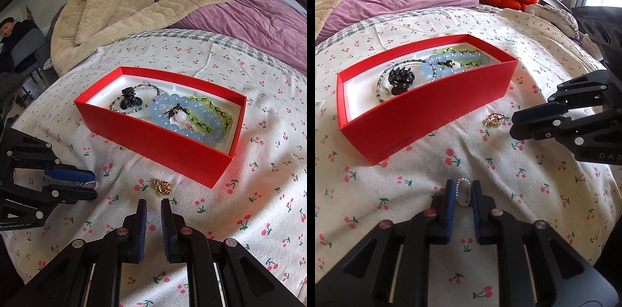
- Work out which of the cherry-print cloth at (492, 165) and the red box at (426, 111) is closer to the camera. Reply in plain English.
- Should be the red box.
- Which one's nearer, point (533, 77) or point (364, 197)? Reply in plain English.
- It's point (364, 197).
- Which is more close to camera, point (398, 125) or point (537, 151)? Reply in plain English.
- I'd say point (398, 125).
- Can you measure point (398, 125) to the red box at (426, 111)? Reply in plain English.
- They're about 25mm apart.
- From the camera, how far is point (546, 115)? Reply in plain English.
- That's 123mm.
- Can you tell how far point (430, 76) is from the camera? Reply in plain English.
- Maybe 121mm.
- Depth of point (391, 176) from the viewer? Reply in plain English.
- Its depth is about 111mm.
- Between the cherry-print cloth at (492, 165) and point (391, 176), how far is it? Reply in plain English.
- I'd say 90mm.
